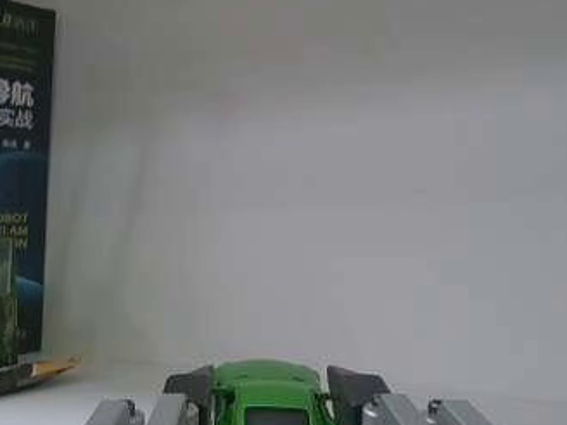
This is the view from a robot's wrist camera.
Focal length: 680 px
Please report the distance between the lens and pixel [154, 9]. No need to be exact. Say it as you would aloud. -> Forty-six centimetres.
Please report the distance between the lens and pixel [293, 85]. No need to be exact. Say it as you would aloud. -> Forty-one centimetres.
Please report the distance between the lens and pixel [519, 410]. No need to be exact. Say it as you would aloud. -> Thirty-two centimetres.
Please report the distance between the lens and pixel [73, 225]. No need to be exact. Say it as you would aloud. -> Forty-nine centimetres.
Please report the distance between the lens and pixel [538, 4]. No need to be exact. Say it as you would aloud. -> Thirty-four centimetres.
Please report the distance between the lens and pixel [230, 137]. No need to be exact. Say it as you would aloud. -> Forty-three centimetres.
